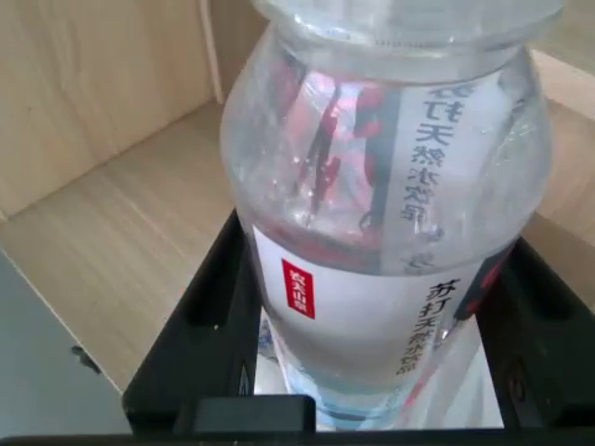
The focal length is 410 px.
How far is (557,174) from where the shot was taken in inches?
15.72

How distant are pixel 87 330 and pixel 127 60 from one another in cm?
31.5

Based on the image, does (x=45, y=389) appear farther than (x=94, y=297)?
Yes

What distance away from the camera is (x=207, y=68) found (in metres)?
0.580

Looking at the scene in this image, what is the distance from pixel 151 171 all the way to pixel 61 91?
5.15 inches

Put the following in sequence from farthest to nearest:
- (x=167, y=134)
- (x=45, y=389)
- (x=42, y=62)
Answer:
1. (x=45, y=389)
2. (x=167, y=134)
3. (x=42, y=62)

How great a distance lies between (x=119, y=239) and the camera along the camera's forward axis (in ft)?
1.561

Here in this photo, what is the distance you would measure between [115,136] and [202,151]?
0.372ft

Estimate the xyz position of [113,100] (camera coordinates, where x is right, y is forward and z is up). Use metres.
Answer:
(-0.228, 0.514, 0.152)

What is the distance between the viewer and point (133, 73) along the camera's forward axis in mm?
512

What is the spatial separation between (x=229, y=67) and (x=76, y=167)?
254 millimetres

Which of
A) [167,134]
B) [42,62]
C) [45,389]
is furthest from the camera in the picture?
[45,389]

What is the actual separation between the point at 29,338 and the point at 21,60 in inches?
35.63

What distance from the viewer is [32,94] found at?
1.452 feet

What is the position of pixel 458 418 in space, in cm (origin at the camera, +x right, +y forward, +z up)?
(12.5, 30.5, -15.3)

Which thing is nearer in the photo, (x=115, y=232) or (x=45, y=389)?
(x=115, y=232)

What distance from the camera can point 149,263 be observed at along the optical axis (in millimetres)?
460

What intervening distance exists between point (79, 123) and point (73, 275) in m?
0.187

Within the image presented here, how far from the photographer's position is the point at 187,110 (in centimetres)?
59.8

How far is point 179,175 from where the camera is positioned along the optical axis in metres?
0.532

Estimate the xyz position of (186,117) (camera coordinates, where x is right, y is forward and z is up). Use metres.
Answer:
(-0.159, 0.592, 0.154)

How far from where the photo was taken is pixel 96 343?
1.340 feet

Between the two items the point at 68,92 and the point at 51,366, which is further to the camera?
the point at 51,366
